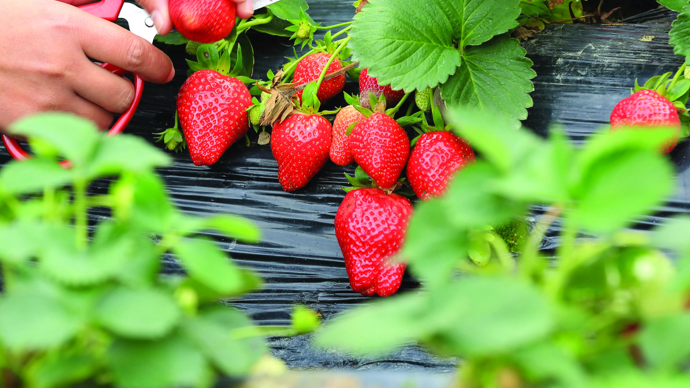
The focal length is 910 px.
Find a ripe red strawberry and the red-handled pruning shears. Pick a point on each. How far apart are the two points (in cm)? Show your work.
Ripe red strawberry: pixel (372, 238), depth ≈ 44.1 cm
Red-handled pruning shears: pixel (98, 9), depth ≈ 50.9 cm
Difference in the image plane ≈ 19.1 cm
Depth difference = 50.9 - 44.1 = 6.8 cm
Distance = √(difference in the image plane² + depth difference²) = √(19.1² + 6.8²) = 20.3 cm
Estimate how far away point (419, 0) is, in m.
0.47
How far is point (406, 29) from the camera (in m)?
0.46
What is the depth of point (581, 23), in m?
0.52
